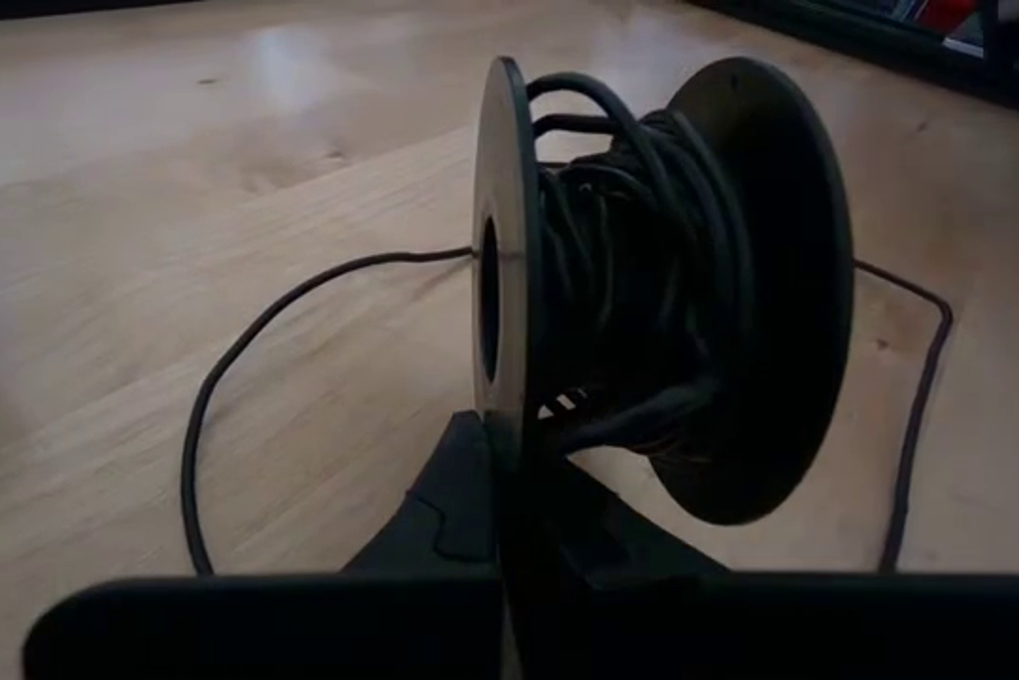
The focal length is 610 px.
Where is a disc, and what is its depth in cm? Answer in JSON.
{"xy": [751, 114], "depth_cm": 8.6}
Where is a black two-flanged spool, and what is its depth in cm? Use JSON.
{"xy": [723, 380], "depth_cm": 8.3}
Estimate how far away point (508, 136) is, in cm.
8.7
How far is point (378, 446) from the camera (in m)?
0.122
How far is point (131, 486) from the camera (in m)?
0.108
